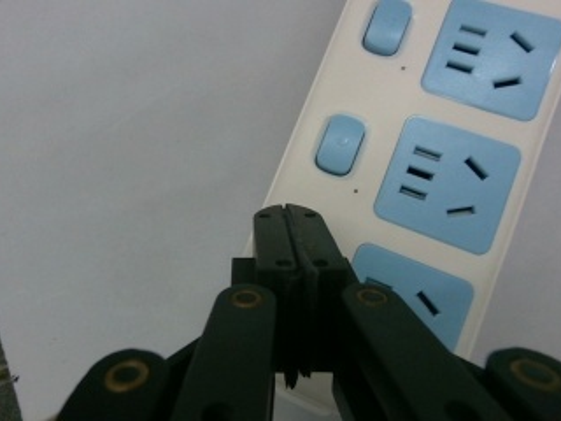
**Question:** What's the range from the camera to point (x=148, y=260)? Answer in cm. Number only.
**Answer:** 14.9

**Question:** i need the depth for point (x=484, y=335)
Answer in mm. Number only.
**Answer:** 136

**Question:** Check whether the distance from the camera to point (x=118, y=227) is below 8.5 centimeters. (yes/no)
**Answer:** no

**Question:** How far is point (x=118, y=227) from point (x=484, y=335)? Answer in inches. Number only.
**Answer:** 5.6

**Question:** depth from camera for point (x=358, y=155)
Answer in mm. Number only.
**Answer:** 119

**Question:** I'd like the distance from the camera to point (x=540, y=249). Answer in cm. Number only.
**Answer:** 13.9

